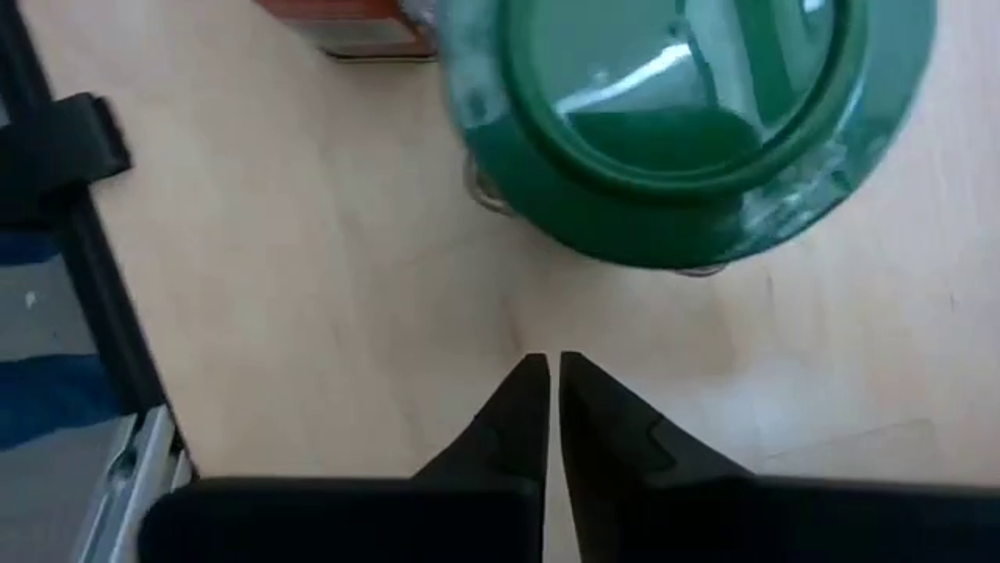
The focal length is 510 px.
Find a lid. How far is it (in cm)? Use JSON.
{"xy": [686, 127], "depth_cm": 4.7}
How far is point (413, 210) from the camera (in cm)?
15.9
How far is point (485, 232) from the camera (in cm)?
15.7
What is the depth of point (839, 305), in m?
0.147
